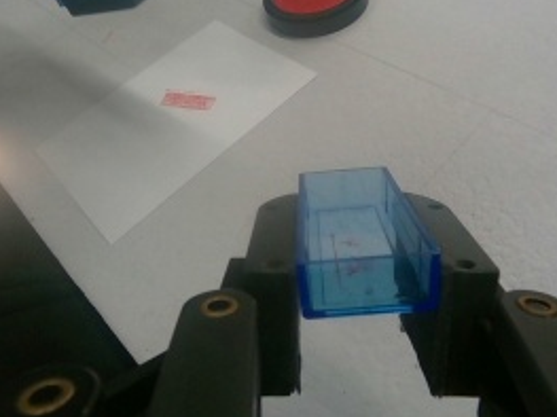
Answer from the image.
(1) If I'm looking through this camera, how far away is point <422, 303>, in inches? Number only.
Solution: 3.0
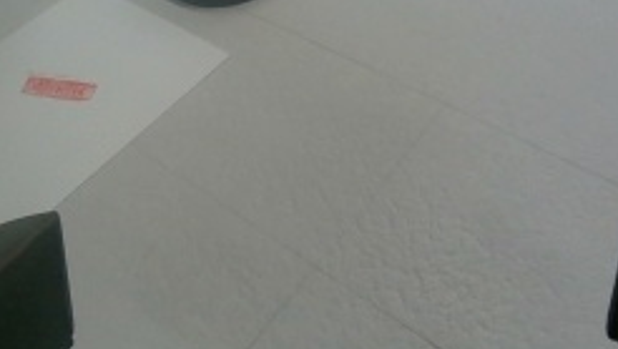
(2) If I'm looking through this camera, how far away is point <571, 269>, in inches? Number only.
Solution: 7.4
